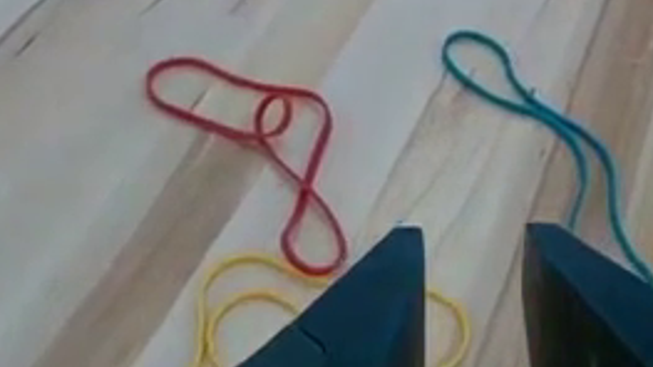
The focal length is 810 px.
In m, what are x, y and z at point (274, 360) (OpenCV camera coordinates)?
(-0.004, 0.015, 0.070)

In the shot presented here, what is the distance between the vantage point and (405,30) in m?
0.349

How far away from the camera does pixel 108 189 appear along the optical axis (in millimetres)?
300

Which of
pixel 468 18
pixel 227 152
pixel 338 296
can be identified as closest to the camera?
pixel 338 296

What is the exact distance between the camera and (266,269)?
28.1 centimetres

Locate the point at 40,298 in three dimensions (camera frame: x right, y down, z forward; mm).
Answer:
(-92, 37, 275)

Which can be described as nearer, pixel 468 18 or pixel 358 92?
pixel 358 92

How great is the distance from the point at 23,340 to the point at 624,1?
0.287m

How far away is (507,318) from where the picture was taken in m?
0.270

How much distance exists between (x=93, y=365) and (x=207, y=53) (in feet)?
0.452

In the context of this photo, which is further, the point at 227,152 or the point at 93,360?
the point at 227,152

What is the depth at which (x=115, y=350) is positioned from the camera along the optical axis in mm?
265

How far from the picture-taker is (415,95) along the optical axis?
327mm

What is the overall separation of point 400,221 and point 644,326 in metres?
0.218

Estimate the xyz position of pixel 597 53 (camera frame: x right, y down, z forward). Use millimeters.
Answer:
(120, -58, 342)

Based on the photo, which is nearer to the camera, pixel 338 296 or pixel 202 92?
pixel 338 296

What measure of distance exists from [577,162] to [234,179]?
13.2cm

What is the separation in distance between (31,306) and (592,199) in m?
0.199

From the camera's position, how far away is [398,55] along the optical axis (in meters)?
0.341

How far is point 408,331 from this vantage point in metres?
0.077

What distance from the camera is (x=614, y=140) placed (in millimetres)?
314

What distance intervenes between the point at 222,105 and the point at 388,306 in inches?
9.92

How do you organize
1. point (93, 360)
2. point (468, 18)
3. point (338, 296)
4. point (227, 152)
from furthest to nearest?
point (468, 18) > point (227, 152) > point (93, 360) > point (338, 296)
